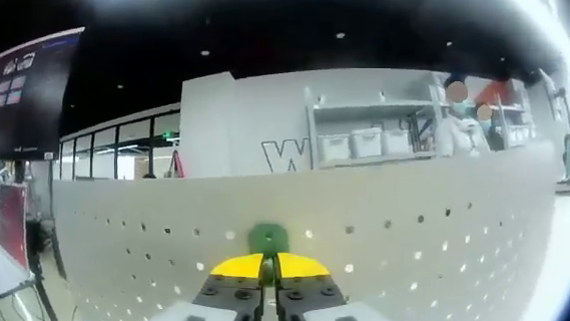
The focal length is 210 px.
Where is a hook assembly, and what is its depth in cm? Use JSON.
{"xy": [268, 238], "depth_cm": 12.1}
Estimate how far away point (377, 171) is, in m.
0.12
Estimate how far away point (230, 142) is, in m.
2.70
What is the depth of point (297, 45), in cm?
230.0
